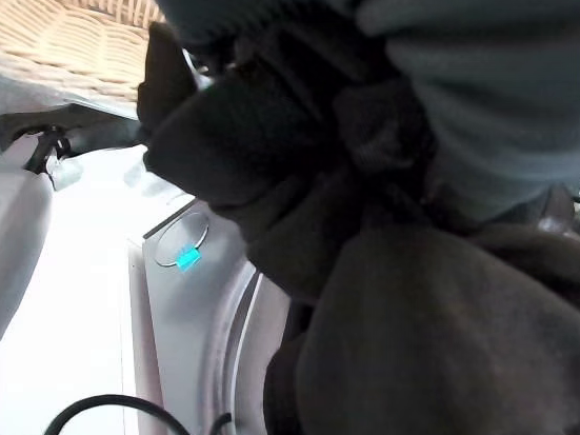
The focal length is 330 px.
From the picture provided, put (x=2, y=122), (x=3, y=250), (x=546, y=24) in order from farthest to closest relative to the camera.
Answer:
1. (x=2, y=122)
2. (x=3, y=250)
3. (x=546, y=24)

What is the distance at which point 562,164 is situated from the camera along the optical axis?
0.214ft

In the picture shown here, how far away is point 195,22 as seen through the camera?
0.240ft

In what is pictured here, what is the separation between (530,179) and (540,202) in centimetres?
1.7

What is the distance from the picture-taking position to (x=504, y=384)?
0.211 ft

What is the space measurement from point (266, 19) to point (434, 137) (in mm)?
44

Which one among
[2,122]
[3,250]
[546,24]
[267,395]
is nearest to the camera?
[546,24]

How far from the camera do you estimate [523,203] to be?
80 mm

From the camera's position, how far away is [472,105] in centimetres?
6.1

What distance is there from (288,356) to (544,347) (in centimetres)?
7.1

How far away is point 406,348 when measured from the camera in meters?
0.073

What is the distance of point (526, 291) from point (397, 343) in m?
0.031

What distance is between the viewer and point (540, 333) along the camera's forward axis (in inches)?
2.71

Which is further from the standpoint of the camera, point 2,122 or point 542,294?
point 2,122

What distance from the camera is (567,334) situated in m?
0.067

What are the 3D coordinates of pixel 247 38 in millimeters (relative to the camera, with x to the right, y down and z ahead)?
(-9, -40, 76)

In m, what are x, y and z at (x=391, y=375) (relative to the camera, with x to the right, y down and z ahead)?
(0.023, 0.036, 0.073)

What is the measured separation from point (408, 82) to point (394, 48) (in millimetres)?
13

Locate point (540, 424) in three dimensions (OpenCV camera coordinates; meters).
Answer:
(0.049, 0.040, 0.061)

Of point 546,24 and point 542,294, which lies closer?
point 546,24

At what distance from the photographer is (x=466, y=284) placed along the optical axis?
7.6cm

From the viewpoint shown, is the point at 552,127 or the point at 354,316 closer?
the point at 552,127

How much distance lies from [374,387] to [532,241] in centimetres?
5.4
